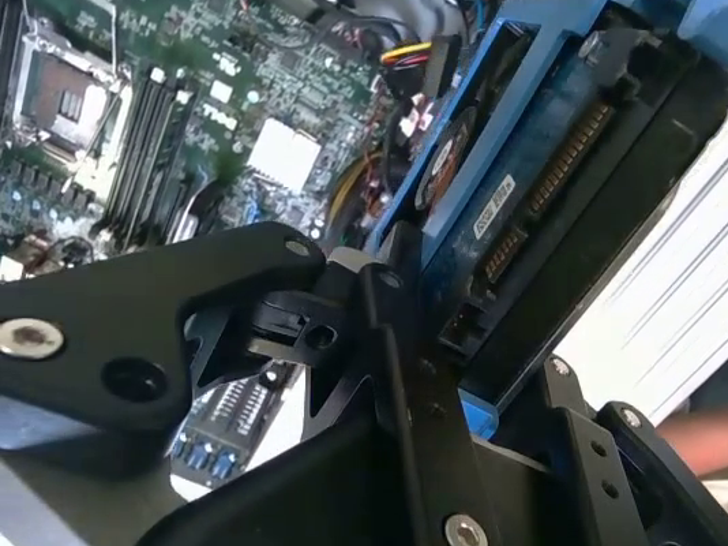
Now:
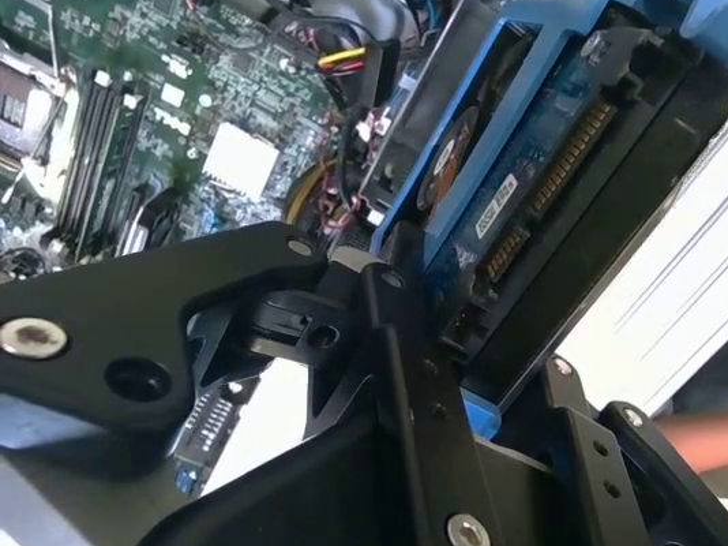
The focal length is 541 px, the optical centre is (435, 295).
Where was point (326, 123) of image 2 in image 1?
[367, 119]
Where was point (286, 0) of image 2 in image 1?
[334, 1]
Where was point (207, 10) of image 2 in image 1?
[258, 10]
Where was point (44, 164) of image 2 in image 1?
[96, 157]
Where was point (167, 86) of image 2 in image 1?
[216, 83]
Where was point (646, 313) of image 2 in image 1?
[670, 308]
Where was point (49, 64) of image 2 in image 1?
[109, 62]
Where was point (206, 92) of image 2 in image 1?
[253, 89]
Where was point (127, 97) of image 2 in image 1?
[180, 93]
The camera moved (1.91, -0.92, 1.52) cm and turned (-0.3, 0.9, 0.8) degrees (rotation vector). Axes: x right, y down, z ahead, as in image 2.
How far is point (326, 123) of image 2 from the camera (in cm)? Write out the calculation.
Match in image 1: (367, 119)
Lens distortion: small
Corrected for the turn = (367, 119) rotated by (0.3, -0.9, -0.8) degrees = (356, 117)
Shift in x = 356 - 326 = 30 px
Pixels from centre = 356 - 435 = -79 px
Depth = (focal length × move right - pixels from centre × move ahead) / shift = (541 × 1.91 - (-79) × 1.52) / 30 = (1033.31 - (-120.08)) / 30 = 1153.39 / 30 = 38.4 cm
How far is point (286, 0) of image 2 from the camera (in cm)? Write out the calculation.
Match in image 1: (334, 1)
Lens distortion: small
Corrected for the turn = (334, 1) rotated by (0.3, -0.9, -0.8) degrees = (321, -2)
Shift in x = 321 - 286 = 35 px
Pixels from centre = 321 - 435 = -114 px
Depth = (focal length × move right - pixels from centre × move ahead) / shift = (541 × 1.91 - (-114) × 1.52) / 35 = (1033.31 - (-173.28)) / 35 = 1206.59 / 35 = 34.5 cm
